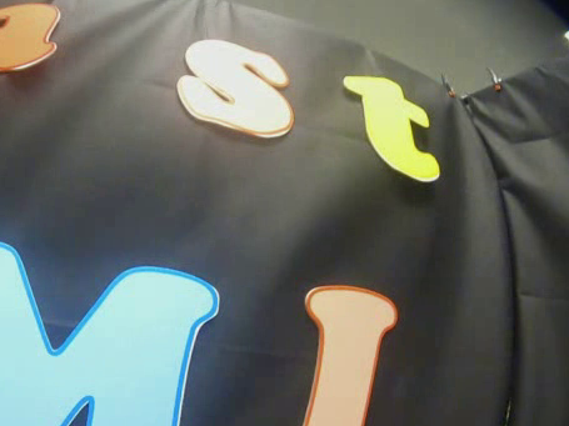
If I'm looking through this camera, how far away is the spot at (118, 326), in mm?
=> It's 361 mm away.
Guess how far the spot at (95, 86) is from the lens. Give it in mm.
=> It's about 484 mm away.
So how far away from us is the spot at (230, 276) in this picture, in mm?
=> I'd estimate 442 mm.
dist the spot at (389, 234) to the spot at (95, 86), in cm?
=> The distance is about 46.8 cm.
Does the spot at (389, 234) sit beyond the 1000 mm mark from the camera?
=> No
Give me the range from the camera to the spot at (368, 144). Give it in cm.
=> Close to 63.9 cm.
